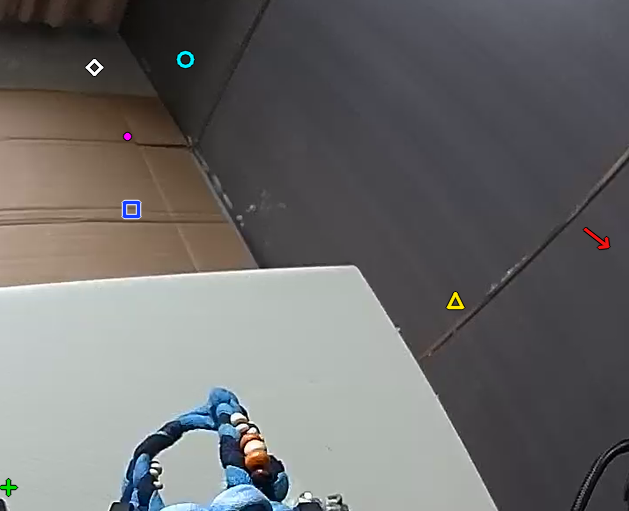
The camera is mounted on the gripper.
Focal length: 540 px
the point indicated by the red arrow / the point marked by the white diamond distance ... 132.3 cm
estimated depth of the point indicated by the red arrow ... 58.5 cm
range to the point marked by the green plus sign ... 17.6 cm
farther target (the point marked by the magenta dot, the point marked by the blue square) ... The point marked by the magenta dot
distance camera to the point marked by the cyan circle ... 129.2 cm
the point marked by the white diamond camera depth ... 137.0 cm
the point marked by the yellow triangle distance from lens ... 74.7 cm
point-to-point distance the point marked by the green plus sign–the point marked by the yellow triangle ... 65.5 cm
